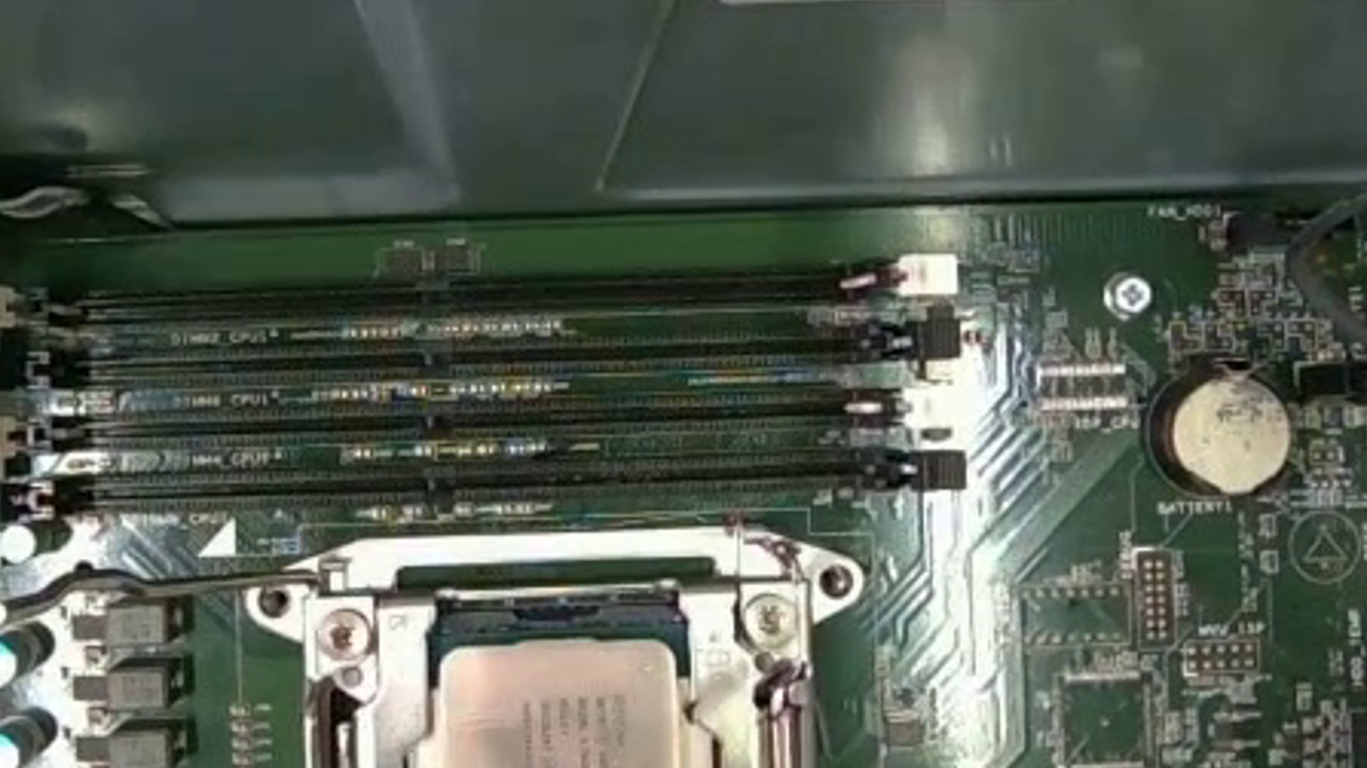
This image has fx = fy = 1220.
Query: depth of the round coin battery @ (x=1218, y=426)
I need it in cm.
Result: Approximately 20.0cm.
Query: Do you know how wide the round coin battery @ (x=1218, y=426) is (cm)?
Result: Approximately 2.4cm.
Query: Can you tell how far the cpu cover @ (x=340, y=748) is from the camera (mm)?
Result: Approximately 199mm.
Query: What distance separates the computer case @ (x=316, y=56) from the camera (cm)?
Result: Approximately 12.1cm.
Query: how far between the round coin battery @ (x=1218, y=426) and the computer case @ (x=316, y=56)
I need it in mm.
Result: Approximately 162mm.
